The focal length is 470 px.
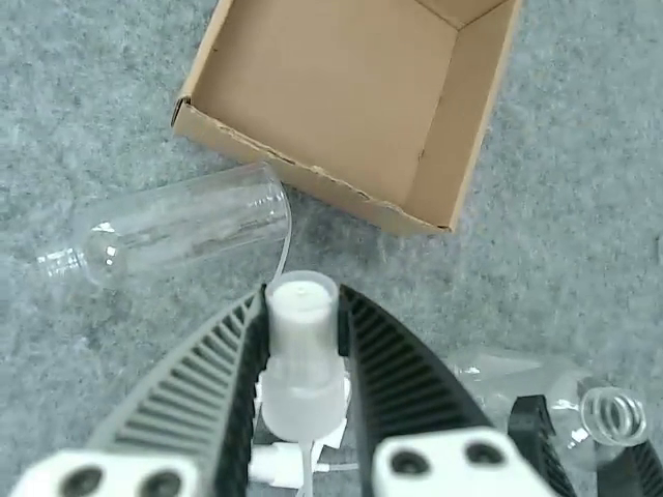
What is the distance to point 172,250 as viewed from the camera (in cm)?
24.2

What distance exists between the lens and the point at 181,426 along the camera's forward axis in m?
0.086

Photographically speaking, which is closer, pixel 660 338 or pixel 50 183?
pixel 50 183

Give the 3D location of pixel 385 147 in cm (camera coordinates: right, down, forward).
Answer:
(3.7, -7.0, 31.1)

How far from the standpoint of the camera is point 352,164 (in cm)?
30.1

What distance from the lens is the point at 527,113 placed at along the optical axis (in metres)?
0.368

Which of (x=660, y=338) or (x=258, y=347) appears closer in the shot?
(x=258, y=347)

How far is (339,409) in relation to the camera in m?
0.147

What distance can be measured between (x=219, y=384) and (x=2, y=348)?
175mm

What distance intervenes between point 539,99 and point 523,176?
0.219ft

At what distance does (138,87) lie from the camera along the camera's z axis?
24.5 cm

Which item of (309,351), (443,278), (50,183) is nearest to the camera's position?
(309,351)

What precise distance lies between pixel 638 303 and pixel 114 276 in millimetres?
411

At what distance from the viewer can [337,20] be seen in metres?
0.303

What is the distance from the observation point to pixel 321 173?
0.239 metres

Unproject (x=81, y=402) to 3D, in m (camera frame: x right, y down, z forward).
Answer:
(-0.120, 0.072, 0.225)

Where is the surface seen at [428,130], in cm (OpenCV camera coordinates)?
(6.8, -8.5, 32.6)

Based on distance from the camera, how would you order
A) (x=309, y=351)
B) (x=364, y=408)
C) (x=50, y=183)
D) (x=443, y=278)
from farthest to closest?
(x=443, y=278) > (x=50, y=183) > (x=309, y=351) > (x=364, y=408)

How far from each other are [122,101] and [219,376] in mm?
196

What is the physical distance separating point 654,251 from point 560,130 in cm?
14.5

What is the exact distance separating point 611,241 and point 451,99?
0.193m

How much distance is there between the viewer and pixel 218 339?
0.111 meters

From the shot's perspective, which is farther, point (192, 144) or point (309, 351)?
point (192, 144)
